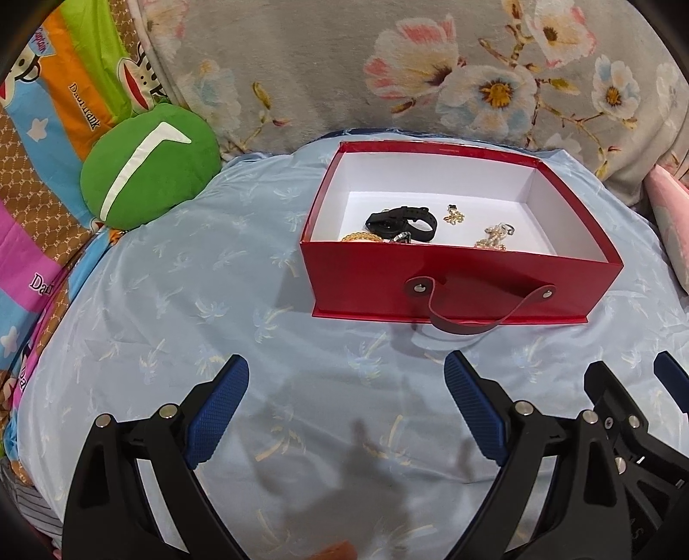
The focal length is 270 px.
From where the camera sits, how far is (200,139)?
497 millimetres

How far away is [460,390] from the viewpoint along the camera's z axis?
9.3cm

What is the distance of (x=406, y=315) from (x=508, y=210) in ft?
0.92

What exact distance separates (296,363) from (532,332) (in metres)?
0.24

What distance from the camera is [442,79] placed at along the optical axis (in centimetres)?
36.7

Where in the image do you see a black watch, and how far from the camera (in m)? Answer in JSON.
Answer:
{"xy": [403, 222], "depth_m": 0.320}

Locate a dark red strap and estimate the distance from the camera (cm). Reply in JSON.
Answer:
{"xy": [459, 328], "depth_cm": 18.9}

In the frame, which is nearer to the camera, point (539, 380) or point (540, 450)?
point (540, 450)

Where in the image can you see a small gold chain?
[454, 216]

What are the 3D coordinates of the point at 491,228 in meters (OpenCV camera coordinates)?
(0.212, -0.075, 0.335)

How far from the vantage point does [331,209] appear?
309mm

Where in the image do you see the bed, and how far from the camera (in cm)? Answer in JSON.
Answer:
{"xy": [172, 280], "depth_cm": 32.3}

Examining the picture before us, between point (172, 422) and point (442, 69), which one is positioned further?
point (442, 69)

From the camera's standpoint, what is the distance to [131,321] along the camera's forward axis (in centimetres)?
27.4

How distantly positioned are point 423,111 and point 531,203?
10.84 inches

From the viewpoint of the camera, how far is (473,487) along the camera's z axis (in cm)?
13.6

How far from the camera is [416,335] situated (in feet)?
0.79

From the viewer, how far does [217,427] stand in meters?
0.08

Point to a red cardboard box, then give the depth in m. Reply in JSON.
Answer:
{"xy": [457, 276], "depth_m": 0.201}

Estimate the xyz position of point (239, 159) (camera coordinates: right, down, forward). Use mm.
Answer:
(-259, -298, 570)

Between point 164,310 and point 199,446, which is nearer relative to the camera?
point 199,446

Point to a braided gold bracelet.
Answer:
(360, 237)

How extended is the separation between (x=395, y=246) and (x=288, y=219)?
243mm
